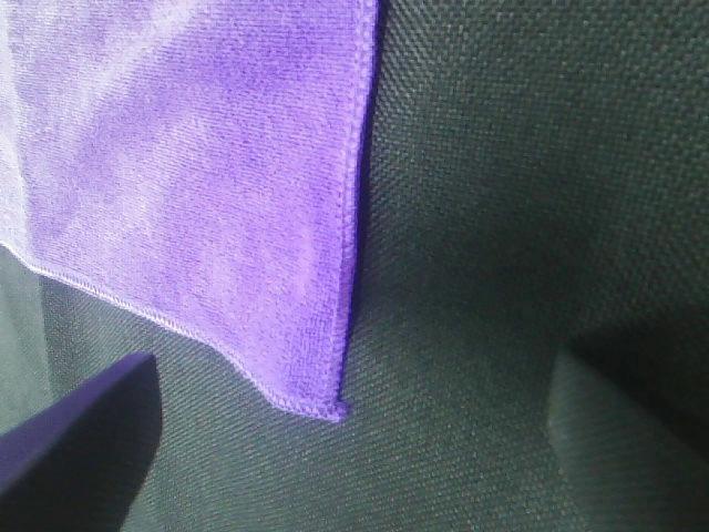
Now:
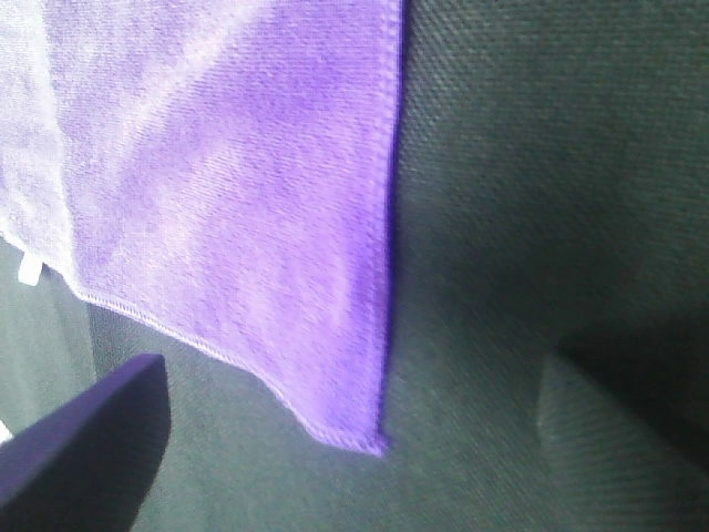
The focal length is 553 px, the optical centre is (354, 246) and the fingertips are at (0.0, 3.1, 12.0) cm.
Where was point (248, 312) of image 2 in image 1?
[209, 285]
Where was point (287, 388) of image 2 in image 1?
[247, 359]
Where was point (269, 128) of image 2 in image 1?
[239, 97]
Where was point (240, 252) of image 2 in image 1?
[204, 223]
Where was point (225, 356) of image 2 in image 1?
[183, 329]
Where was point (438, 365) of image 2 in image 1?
[406, 330]
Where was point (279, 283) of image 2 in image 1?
[243, 254]
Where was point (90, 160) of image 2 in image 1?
[45, 127]
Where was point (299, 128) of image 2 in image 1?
[270, 97]
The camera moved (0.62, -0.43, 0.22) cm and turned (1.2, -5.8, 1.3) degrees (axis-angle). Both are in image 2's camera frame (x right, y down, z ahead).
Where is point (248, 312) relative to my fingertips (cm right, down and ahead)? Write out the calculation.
Match in image 1: (209, 285)
Lens distortion: small
Corrected for the turn = (209, 285) rotated by (-1.2, 5.8, -1.3) degrees = (268, 298)
Disparity in x = 268 - 248 = 20 px
Pixels from centre = 268 - 354 = -86 px
Depth = (focal length * move right - pixels from centre * move ahead) / disparity = (553 * 0.62 - (-86) * 0.22) / 20 = (342.86 - (-18.92)) / 20 = 361.78 / 20 = 18.1 cm
Right of the camera = (x - centre x) * depth / focal length = (248 - 354) * 18.1 / 553 = -3.5 cm
Down from the camera = (y - centre y) * depth / focal length = (312 - 246) * 18.1 / 553 = 2.2 cm
From the fingertips = (right, down, depth) - fingertips = (-3.5, 2.2, 18.1) - (0.0, 3.1, 12.0) = (-3.5, -0.9, 6.1) cm
Is that point where the fingertips would close? no
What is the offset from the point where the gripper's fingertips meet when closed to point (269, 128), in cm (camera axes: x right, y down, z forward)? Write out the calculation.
Match in image 1: (239, 97)
Lens distortion: small
Corrected for the turn = (239, 97) rotated by (-1.2, 5.8, -1.3) degrees = (294, 114)
Disparity in x = 294 - 269 = 25 px
Pixels from centre = 294 - 354 = -60 px
Depth = (focal length * move right - pixels from centre * move ahead) / disparity = (553 * 0.62 - (-60) * 0.22) / 25 = (342.86 - (-13.2)) / 25 = 356.06 / 25 = 14.2 cm
Right of the camera = (x - centre x) * depth / focal length = (269 - 354) * 14.2 / 553 = -2.2 cm
Down from the camera = (y - centre y) * depth / focal length = (128 - 246) * 14.2 / 553 = -3.0 cm
From the fingertips = (right, down, depth) - fingertips = (-2.2, -3.0, 14.2) - (0.0, 3.1, 12.0) = (-2.2, -6.1, 2.2) cm
Is that point where the fingertips would close? no
